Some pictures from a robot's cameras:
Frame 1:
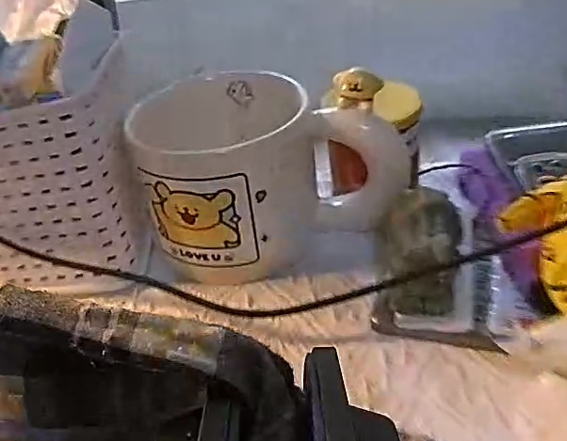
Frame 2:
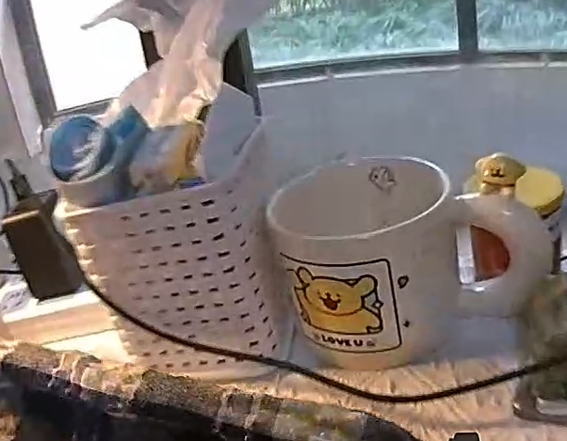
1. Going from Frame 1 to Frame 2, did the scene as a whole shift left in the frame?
no
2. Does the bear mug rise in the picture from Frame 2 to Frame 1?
yes
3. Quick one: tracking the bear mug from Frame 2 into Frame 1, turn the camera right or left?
left
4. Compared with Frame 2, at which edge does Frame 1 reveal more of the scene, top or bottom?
bottom
